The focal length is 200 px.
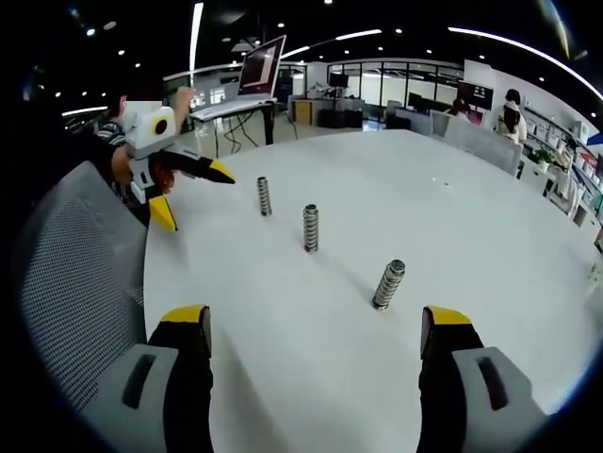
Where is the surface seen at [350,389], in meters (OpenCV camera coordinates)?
(0.030, 0.121, 0.107)

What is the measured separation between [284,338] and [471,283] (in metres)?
0.216

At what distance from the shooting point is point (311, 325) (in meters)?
0.155

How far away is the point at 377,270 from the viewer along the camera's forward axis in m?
0.202

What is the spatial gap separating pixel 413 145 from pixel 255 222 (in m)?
0.707

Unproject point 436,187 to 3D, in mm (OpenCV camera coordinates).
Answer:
(284, -81, 377)

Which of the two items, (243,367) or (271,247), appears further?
(271,247)

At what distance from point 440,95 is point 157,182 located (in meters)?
5.487

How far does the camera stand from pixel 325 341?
0.143m

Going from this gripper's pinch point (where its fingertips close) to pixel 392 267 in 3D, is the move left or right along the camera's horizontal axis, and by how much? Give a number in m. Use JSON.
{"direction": "right", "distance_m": 0.058}

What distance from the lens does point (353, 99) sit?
14.022ft

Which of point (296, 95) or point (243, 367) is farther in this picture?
point (296, 95)

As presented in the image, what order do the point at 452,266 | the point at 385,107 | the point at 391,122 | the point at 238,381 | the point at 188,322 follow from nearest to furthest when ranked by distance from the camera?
the point at 188,322 → the point at 238,381 → the point at 452,266 → the point at 391,122 → the point at 385,107

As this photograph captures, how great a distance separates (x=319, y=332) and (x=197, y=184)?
1.331 feet

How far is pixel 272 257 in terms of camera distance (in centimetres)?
22.2

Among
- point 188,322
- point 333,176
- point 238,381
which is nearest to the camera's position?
point 188,322

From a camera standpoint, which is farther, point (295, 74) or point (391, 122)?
point (295, 74)

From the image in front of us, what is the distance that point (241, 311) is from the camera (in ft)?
0.539

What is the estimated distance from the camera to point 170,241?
24.3 cm

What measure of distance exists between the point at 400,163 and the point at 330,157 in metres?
0.195

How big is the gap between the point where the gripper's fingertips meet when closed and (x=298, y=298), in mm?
55

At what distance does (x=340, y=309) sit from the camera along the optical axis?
0.167 metres

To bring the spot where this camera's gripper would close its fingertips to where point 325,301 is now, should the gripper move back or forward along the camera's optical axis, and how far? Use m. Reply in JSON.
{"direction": "forward", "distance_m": 0.049}

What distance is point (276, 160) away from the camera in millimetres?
490

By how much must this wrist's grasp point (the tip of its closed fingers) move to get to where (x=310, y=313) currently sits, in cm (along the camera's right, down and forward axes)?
(-0.3, 1.8, 3.9)

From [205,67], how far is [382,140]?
19.248ft

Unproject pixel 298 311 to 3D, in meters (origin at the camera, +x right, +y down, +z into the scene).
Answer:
(-0.010, 0.079, 0.166)
